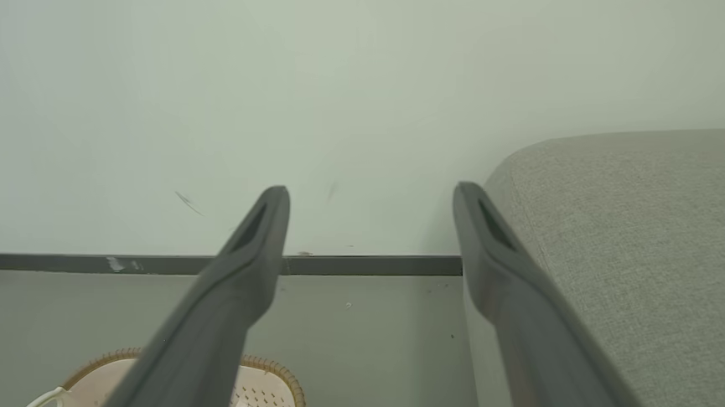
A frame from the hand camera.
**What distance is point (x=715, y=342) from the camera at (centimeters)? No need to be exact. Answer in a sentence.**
Along the camera's viewing axis, point (x=715, y=342) is 22 cm out.

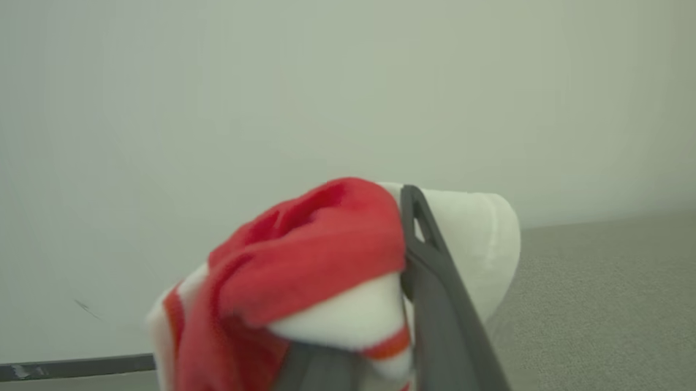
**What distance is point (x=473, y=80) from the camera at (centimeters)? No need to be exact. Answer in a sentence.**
Along the camera's viewing axis, point (x=473, y=80) is 55 cm out.

